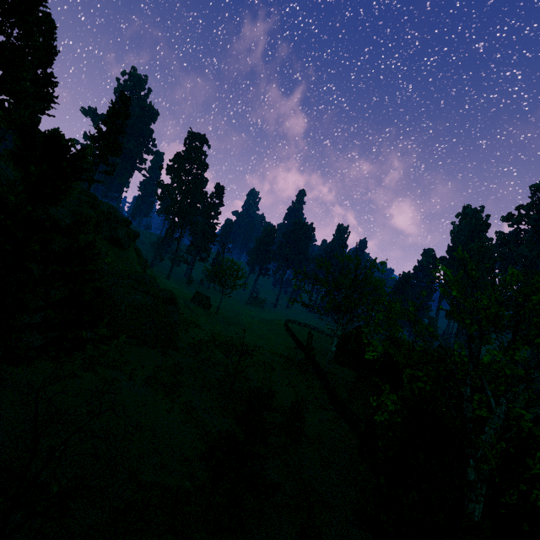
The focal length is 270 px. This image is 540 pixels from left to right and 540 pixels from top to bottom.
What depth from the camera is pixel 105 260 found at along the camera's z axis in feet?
34.4

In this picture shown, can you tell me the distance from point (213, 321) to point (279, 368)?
14724 mm

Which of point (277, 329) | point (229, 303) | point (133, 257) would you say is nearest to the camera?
point (133, 257)

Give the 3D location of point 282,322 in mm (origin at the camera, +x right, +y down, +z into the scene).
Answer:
(2965, 12781, 65438)

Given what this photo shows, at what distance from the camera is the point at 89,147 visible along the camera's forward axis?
9062 mm

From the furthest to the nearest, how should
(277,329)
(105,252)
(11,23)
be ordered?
(277,329)
(105,252)
(11,23)

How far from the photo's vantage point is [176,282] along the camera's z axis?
77312 millimetres

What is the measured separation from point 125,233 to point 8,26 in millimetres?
21011

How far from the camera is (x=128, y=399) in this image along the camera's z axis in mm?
16500

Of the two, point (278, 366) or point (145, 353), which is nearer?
point (145, 353)

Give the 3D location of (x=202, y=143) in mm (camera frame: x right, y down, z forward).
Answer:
(-19596, -36849, 78875)

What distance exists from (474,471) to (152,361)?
2129 centimetres

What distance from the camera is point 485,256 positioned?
76.9m

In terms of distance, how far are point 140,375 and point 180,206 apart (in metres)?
57.5

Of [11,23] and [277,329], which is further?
[277,329]

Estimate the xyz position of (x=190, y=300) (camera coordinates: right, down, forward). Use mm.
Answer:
(-13898, 5368, 47062)

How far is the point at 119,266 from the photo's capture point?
35.4m

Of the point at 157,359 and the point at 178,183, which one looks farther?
the point at 178,183

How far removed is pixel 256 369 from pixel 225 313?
2974 centimetres

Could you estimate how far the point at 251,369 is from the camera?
101 ft

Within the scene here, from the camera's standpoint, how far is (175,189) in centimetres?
7325

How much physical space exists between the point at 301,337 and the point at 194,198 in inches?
1852

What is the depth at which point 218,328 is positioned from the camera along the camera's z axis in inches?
1603
